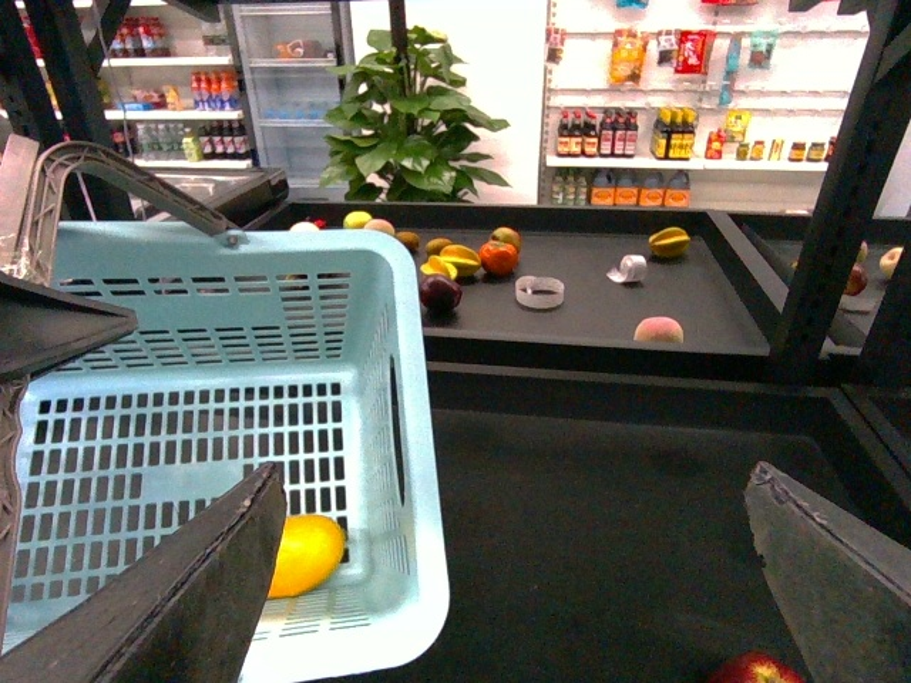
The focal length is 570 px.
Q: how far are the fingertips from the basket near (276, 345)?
approximately 44.8 centimeters
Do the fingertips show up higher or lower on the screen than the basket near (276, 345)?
lower
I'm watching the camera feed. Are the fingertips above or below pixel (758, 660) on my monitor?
above
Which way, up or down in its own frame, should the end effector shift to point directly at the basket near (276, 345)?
down
